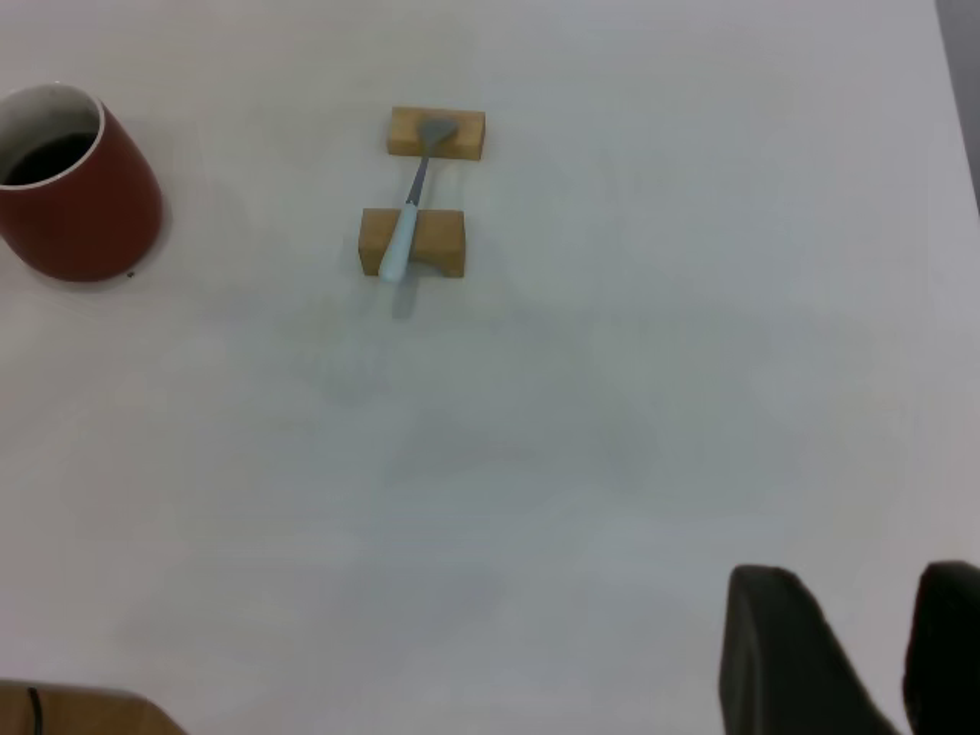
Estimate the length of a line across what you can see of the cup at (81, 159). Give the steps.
Real size ≈ 10.8 cm
Endpoints: (81, 91), (81, 280)
Size in pixels = 280 − 91 = 189 px
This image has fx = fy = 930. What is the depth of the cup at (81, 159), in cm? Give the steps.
Distance = focal length × real size ÷ size in pixels = 930 × 10.8 ÷ 189 = 53.1 cm
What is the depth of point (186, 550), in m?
0.48
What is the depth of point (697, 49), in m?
0.65
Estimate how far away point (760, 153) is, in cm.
60.6
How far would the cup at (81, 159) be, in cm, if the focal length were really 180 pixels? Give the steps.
Distance = focal length × real size ÷ size in pixels = 180 × 10.8 ÷ 189 = 10.3 cm
